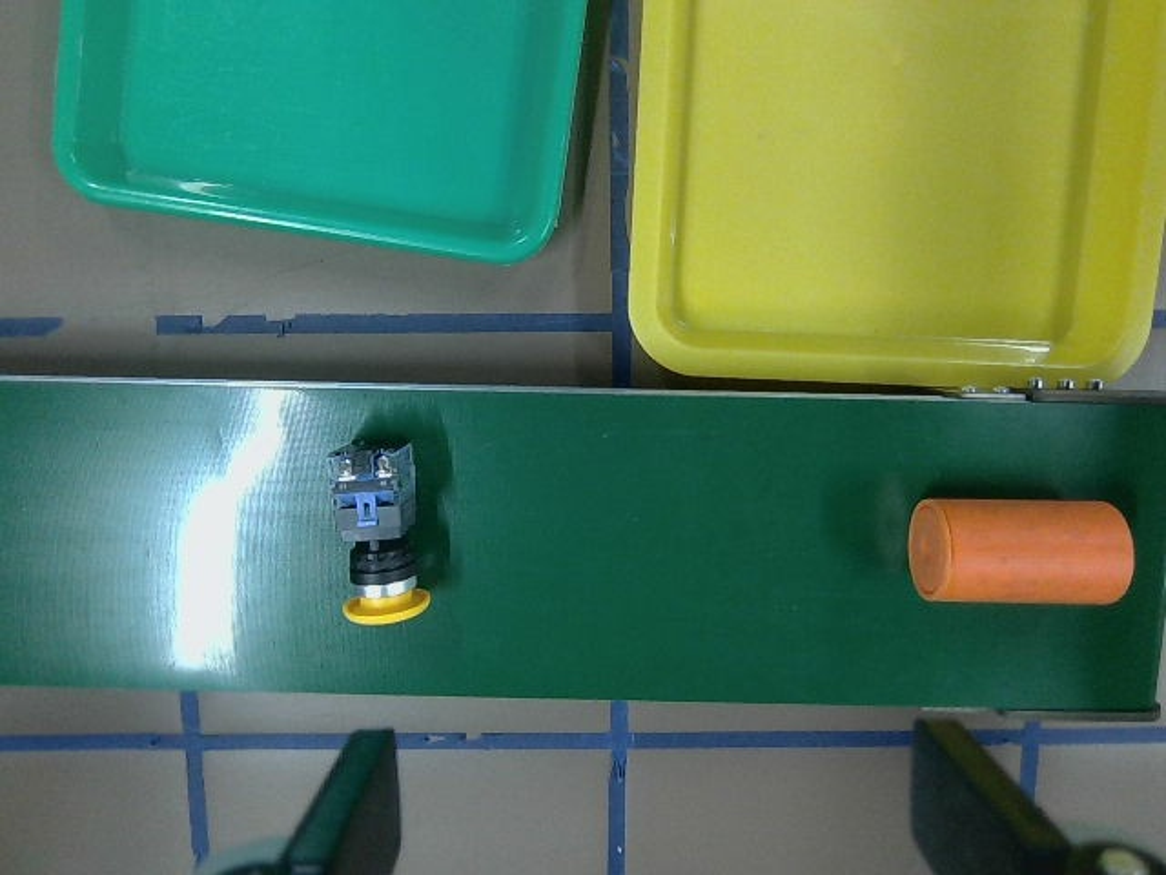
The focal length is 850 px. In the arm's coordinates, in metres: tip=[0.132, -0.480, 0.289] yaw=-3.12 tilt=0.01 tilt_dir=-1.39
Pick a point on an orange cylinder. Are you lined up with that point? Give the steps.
Orange cylinder: at (977, 551)
Where the gripper would land: (614, 510)
Gap right in the picture: about 0.155 m
Gap up in the picture: about -0.016 m
Picture right, in the arm's axes = (cos(yaw), sin(yaw)) = (cos(-3.12), sin(-3.12)) = (-1.000, -0.022)
Picture up, in the arm's axes = (-sin(yaw), cos(yaw)) = (0.022, -1.000)
Move = gap right * picture right + gap up * picture up = 0.155 * (-1.000, -0.022) + (-0.016) * (0.022, -1.000) = (-0.155, 0.013) m
Goal = tip + move = (0.132, -0.480) + (-0.155, 0.013) = (-0.023, -0.467) m
Distance to move = sqrt((-0.155)^2 + 0.013^2) = 0.156 m
Lined up (within 0.02 m)? 0.156 >= 0.02, so no
